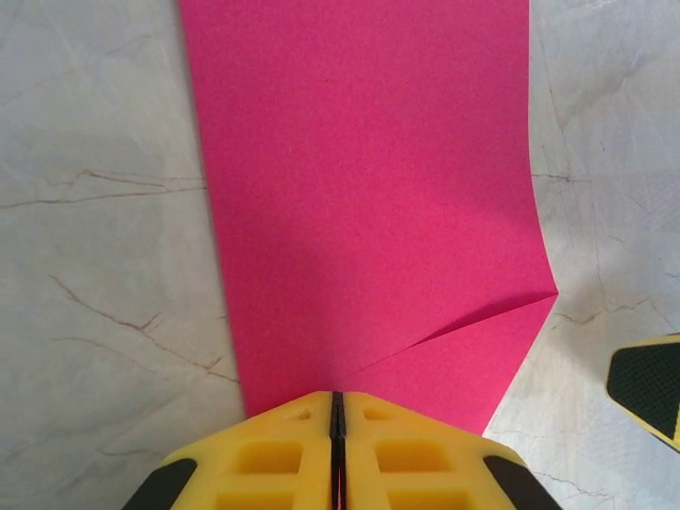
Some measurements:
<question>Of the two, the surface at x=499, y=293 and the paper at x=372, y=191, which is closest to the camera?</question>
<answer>Of the paper at x=372, y=191 and the surface at x=499, y=293, the one nearer the lens is the paper at x=372, y=191.</answer>
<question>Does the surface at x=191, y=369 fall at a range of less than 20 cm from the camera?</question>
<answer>yes</answer>
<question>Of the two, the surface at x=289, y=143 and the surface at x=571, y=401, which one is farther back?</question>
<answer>Of the surface at x=289, y=143 and the surface at x=571, y=401, the more remote from the camera is the surface at x=571, y=401.</answer>
